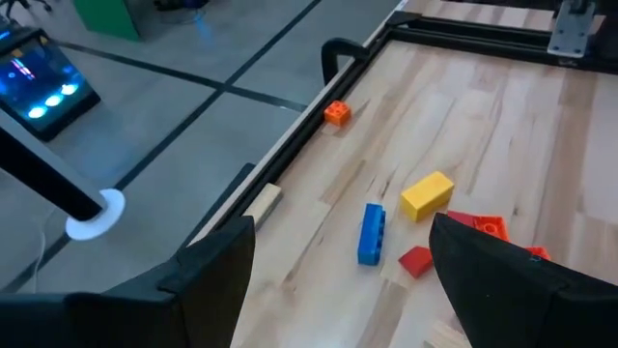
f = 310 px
Q: With x increasing rightward, is the step dx from the image centre to the plain red block at (x=417, y=260) positive?
(A) no
(B) yes
A: (B) yes
Q: Adding atmospheric haze in post, where far objects fade toward gray, which of the orange block at (x=338, y=112) or the plain red block at (x=417, y=260) would keep more of its original color?
(A) the plain red block
(B) the orange block
A: (A) the plain red block
Q: Is the pixel column number of the plain red block at (x=417, y=260) higher than that of the image's centre column?
(A) yes
(B) no
A: (A) yes
Q: Which of the plain red block at (x=417, y=260) or the orange block at (x=338, y=112) would a ball rolled straight from the camera at constant speed hit first, if aimed at each in turn?
(A) the plain red block
(B) the orange block
A: (A) the plain red block
